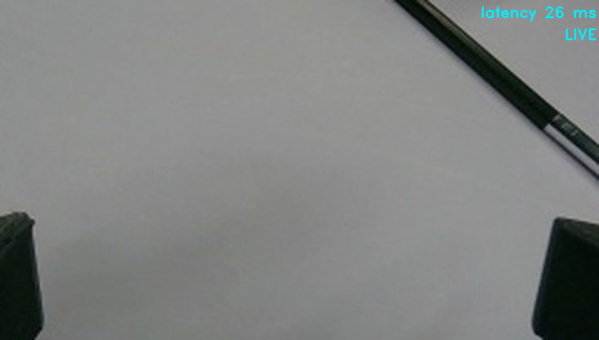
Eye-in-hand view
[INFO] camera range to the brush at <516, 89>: 206 millimetres
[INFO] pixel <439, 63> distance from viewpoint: 212 millimetres
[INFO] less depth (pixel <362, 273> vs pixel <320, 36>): pixel <362, 273>
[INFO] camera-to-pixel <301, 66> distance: 191 millimetres
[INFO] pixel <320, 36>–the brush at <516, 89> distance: 77 millimetres
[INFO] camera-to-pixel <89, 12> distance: 182 millimetres
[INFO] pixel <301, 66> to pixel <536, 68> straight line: 103 millimetres
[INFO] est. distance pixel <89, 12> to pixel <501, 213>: 160 millimetres
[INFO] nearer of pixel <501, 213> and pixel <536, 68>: pixel <501, 213>
